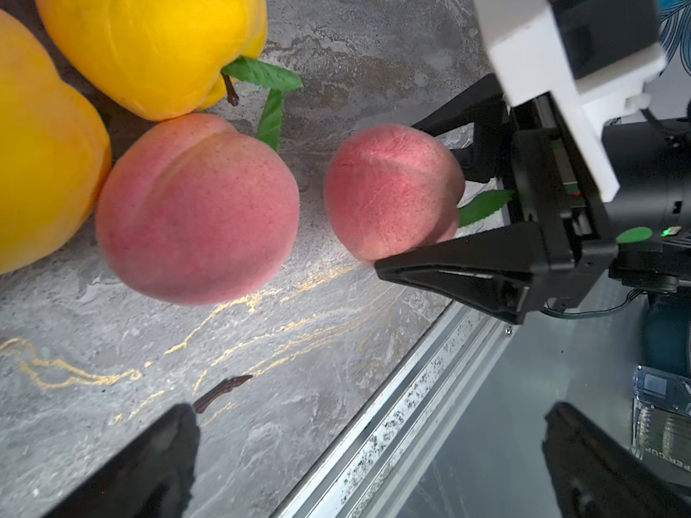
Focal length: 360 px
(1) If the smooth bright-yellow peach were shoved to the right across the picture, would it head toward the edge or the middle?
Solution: the middle
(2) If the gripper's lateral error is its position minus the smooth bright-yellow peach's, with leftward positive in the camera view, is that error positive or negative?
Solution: negative
